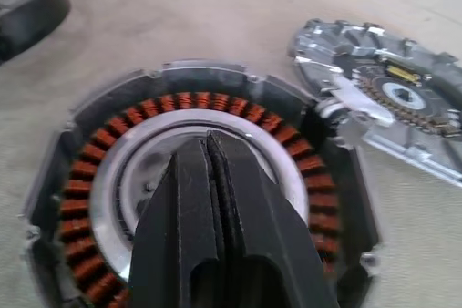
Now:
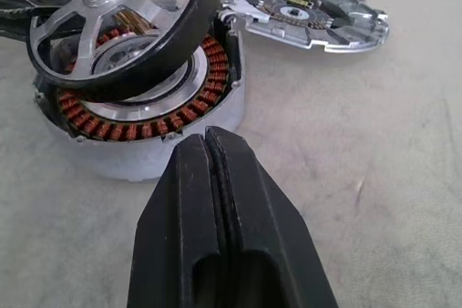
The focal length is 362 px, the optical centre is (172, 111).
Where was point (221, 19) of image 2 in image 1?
[323, 115]
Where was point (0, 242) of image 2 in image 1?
out of view
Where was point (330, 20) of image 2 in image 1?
[452, 112]
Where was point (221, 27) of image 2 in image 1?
[320, 127]
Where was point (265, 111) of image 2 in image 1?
hidden
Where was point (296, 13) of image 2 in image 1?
[406, 96]
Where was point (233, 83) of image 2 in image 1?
[360, 250]
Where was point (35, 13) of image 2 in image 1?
moved
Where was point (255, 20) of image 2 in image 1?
[371, 120]
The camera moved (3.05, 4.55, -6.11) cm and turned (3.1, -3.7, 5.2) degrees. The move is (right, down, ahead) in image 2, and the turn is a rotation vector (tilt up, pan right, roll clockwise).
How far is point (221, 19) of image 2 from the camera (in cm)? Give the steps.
Match in image 1: (323, 115)
Lens distortion: small
Without the rotation = (323, 115) rotated by (-3.1, 3.7, -5.2) degrees = (352, 120)
Disparity in x = 352 - 221 = 131 px
Pixels from centre = 352 - 172 = 180 px
Depth = (focal length · move right - pixels from centre · move ahead) / disparity = (362 · 3.05 - 180 · (-6.11)) / 131 = (1104.1 - (-1099.8)) / 131 = 2203.9 / 131 = 16.8 cm
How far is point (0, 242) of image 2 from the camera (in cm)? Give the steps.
Match in image 1: out of view, so can't triangulate
Depth ≈ 14.2 cm
